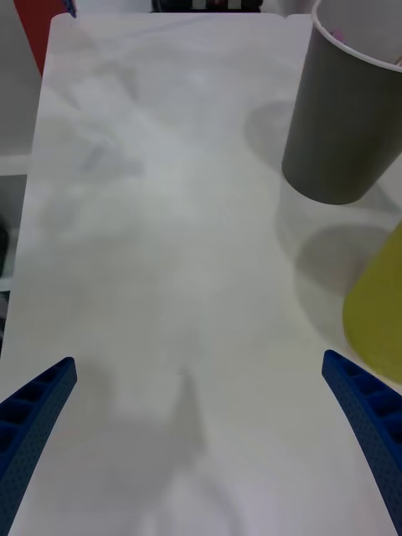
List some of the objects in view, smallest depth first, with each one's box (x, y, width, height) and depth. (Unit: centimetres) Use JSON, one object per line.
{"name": "yellow cup", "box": [343, 223, 59, 160], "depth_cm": 36.5}
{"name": "gray cup", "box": [282, 0, 120, 204], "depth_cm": 41.4}

